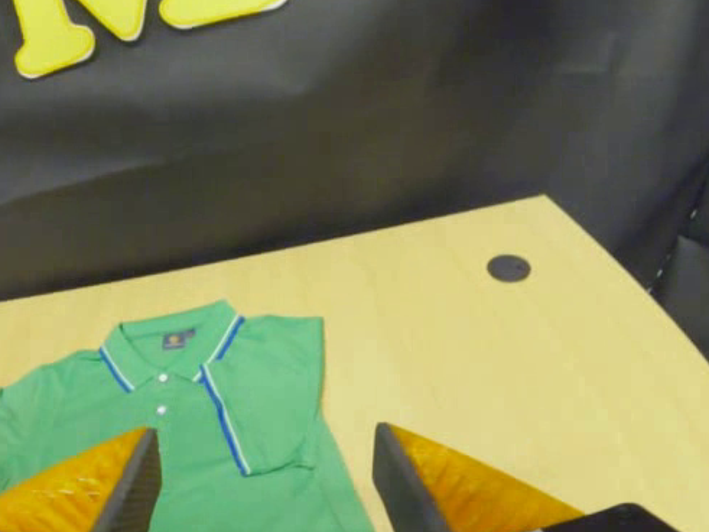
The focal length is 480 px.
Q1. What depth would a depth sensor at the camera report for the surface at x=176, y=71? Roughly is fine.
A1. 47 centimetres

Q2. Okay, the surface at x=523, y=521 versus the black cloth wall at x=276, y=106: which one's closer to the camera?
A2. The surface at x=523, y=521

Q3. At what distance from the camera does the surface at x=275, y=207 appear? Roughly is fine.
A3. 61 centimetres

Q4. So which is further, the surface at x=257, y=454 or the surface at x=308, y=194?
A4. The surface at x=308, y=194

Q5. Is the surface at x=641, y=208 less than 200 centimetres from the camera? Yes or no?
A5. Yes

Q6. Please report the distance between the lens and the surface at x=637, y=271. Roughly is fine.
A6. 82 centimetres

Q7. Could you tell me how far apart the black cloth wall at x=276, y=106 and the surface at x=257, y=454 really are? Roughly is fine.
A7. 43 centimetres

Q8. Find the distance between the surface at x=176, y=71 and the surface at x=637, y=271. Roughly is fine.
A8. 91 centimetres

